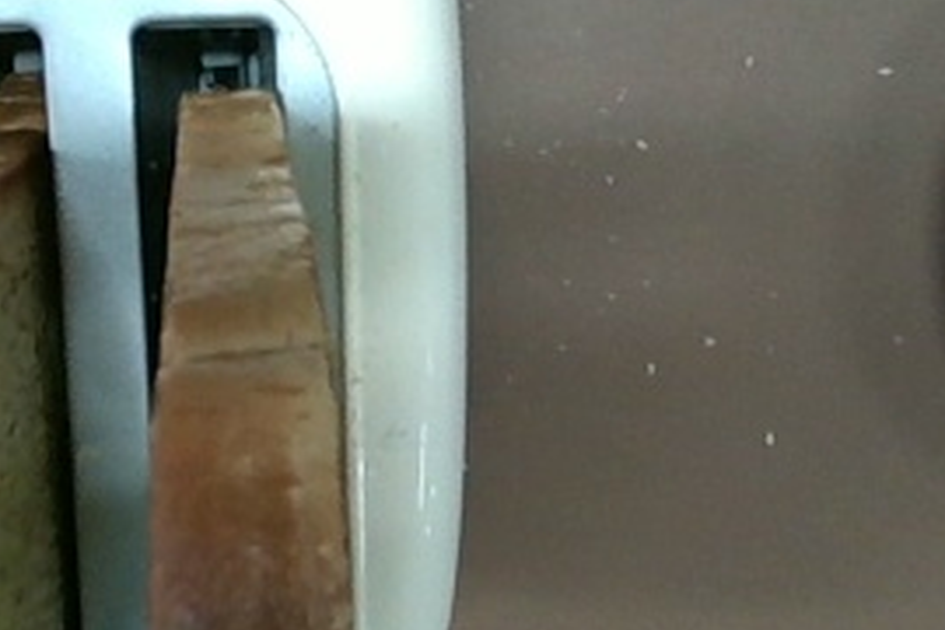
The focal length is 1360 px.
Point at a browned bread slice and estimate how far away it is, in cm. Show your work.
Pixel: (246, 428)
Endpoints: (155, 425), (341, 425)
Size in the image = 341 - 155 = 186 px
True size ≈ 1.7 cm
Depth = focal length · true size / size in the image = 1360 · 1.7 / 186 = 12.4 cm
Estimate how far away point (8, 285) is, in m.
0.227
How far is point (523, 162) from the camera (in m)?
0.398
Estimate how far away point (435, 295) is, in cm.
24.7
